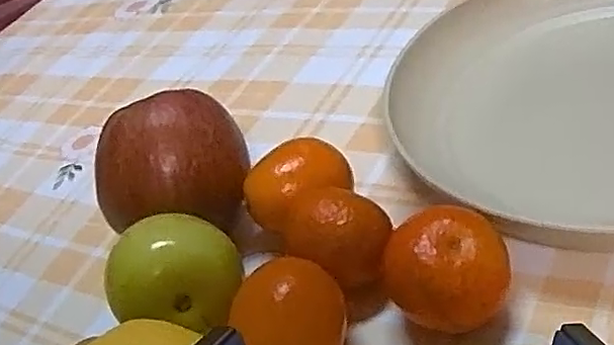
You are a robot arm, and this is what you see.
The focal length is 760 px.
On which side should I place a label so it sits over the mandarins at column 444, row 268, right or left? right
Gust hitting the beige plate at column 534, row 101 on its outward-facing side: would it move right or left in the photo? left
